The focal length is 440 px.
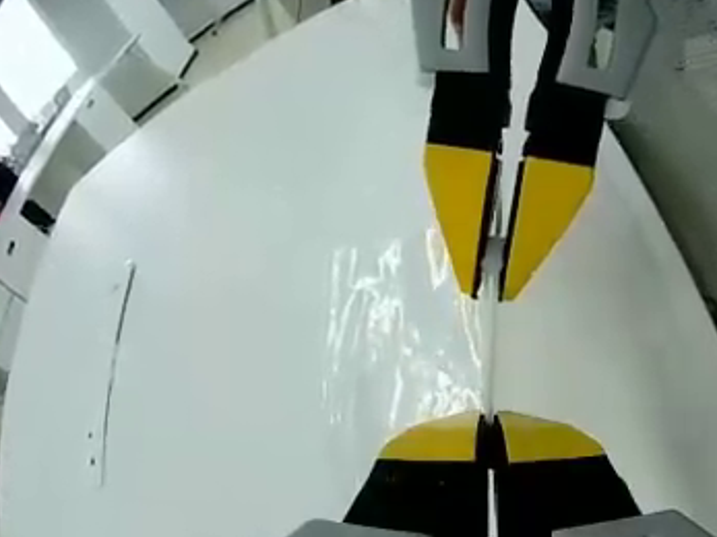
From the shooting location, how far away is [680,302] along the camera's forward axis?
194 mm

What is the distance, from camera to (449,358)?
26.0 cm

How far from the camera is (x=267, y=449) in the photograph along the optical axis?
0.300 meters

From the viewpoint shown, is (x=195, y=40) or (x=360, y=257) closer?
(x=360, y=257)

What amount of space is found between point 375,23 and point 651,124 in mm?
443

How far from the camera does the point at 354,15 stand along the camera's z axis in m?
0.609

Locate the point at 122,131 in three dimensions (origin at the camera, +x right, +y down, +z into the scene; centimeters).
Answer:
(-172.4, -85.4, 266.2)

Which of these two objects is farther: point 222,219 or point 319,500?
point 222,219

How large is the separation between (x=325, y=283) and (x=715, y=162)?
0.288 m

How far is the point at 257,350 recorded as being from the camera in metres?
0.351

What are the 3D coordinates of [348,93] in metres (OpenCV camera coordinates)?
(-0.018, -0.197, 0.477)

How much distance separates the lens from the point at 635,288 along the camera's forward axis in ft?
0.701

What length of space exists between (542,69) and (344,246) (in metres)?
0.248

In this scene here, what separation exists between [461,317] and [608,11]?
20.1cm

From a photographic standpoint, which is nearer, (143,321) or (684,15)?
(684,15)

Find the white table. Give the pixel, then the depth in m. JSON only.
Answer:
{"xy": [201, 333], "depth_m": 0.402}

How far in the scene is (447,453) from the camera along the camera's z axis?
91 mm

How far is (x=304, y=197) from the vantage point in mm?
414

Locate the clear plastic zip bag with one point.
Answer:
(476,358)
